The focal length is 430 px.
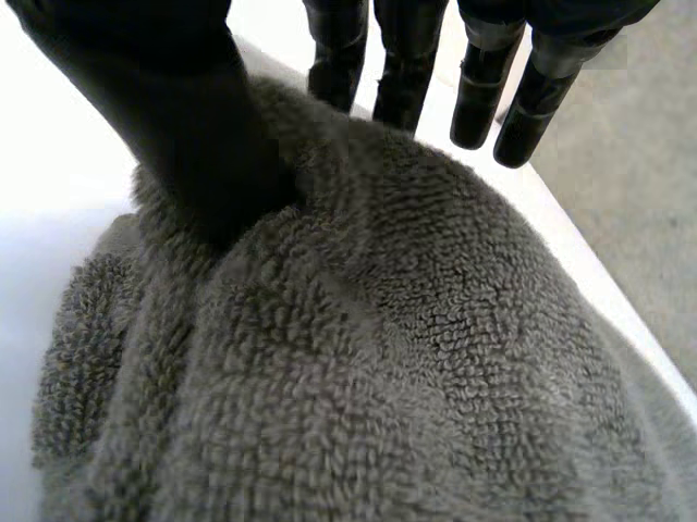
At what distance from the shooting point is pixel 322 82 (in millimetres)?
148

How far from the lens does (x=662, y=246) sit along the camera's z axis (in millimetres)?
558

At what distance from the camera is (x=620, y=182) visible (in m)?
0.62

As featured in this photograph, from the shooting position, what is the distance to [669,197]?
1.861 ft

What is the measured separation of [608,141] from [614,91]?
85mm

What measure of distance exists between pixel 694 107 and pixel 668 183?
0.353 feet

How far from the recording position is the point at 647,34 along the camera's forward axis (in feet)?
2.12

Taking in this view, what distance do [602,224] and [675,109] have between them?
0.18 metres

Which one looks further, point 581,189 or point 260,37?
point 581,189

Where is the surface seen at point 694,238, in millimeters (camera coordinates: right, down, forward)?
(439, -24, 533)

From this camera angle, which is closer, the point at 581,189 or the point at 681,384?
the point at 681,384

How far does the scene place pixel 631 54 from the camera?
25.90 inches

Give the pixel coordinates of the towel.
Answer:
(436, 360)

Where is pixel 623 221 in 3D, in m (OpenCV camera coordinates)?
(0.397, -0.052, 0.606)

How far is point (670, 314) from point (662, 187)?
17.4 cm

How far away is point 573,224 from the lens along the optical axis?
660 mm

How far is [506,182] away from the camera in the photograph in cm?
57.9
